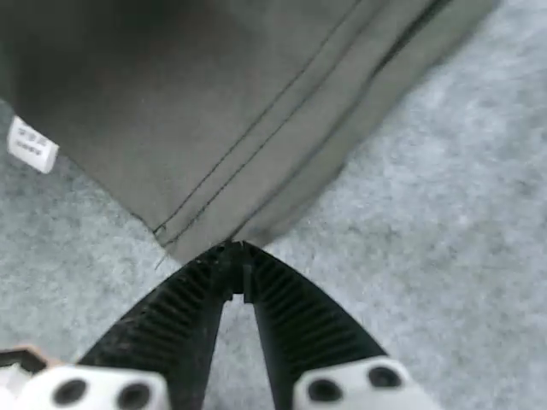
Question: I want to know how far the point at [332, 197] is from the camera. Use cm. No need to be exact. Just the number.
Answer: 16

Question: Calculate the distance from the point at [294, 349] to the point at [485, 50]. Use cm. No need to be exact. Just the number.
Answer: 13

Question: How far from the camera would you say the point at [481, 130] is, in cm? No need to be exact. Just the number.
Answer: 15

